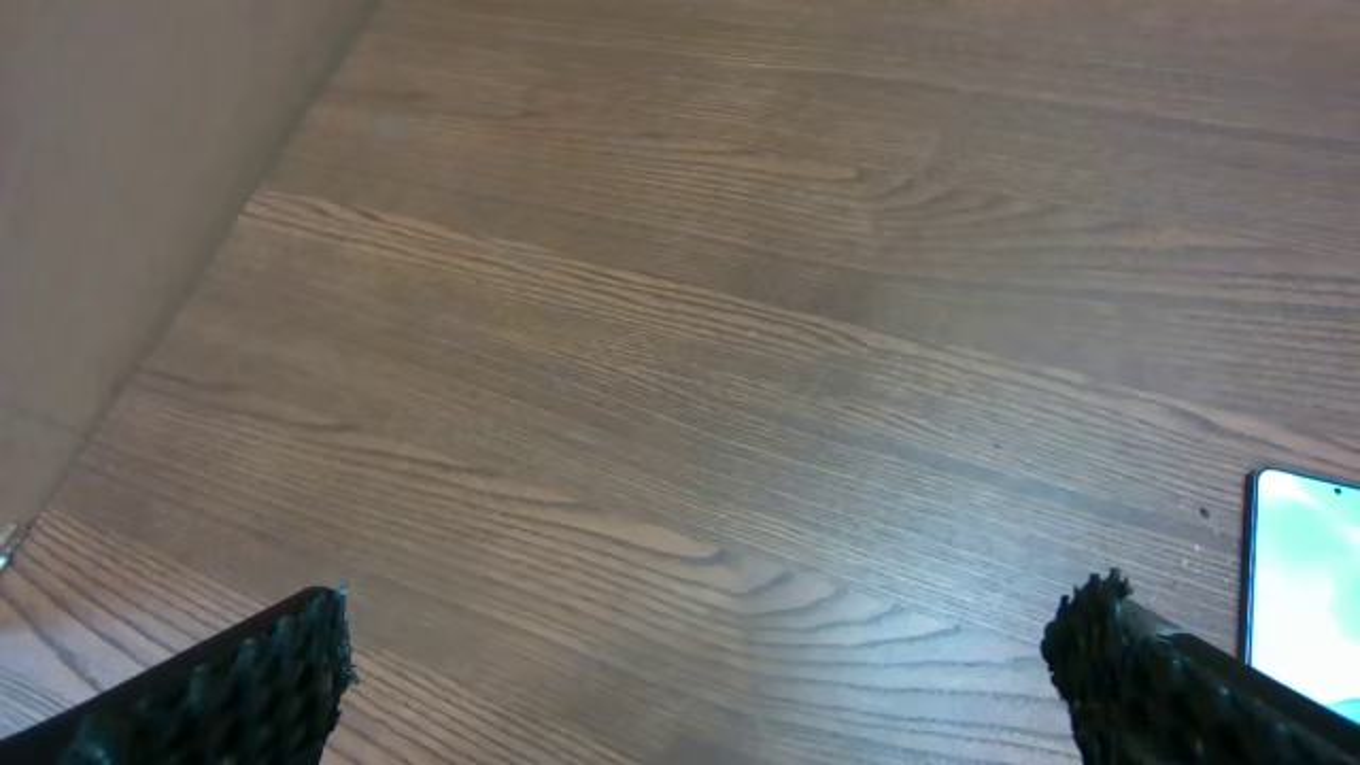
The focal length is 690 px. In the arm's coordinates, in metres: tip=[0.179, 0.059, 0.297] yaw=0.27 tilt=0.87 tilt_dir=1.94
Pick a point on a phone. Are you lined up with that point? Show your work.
Phone: at (1301, 540)
Going straight down, the gripper lands at: (744, 668)
Error right in the picture: about 0.291 m
Error up in the picture: about 0.062 m
Picture right, in the arm's axes = (cos(yaw), sin(yaw)) = (cos(0.27), sin(0.27)) = (0.964, 0.267)
Picture up, in the arm's axes = (-sin(yaw), cos(yaw)) = (-0.267, 0.964)
Move = error right * picture right + error up * picture up = 0.291 * (0.964, 0.267) + 0.062 * (-0.267, 0.964) = (0.264, 0.137) m
New position = tip + move = (0.179, 0.059) + (0.264, 0.137) = (0.443, 0.196) m
Distance to move = sqrt(0.264^2 + 0.137^2) = 0.297 m
Lined up (within 0.02 m)? 0.297 >= 0.02, so no
